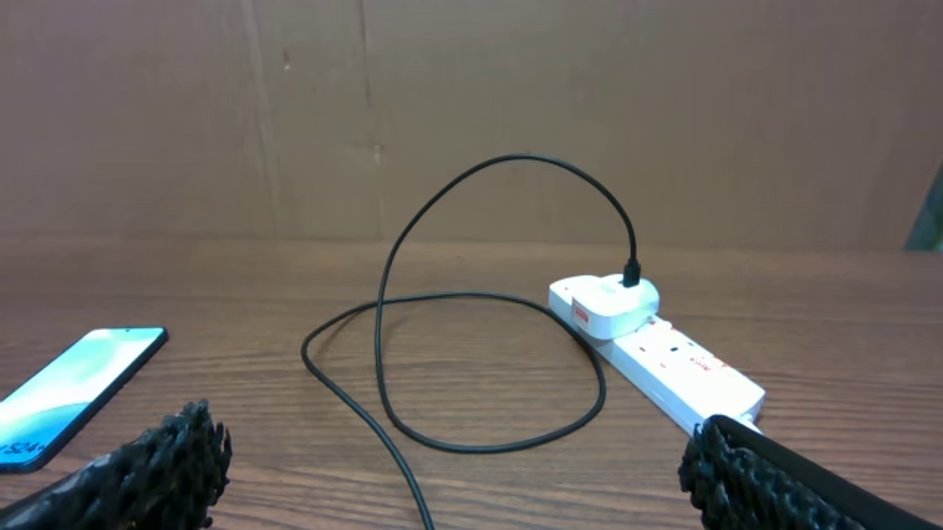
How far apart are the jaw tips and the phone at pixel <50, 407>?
0.413 meters.
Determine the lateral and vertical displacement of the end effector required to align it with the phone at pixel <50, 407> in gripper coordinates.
Left by 0.314 meters, down by 0.175 meters.
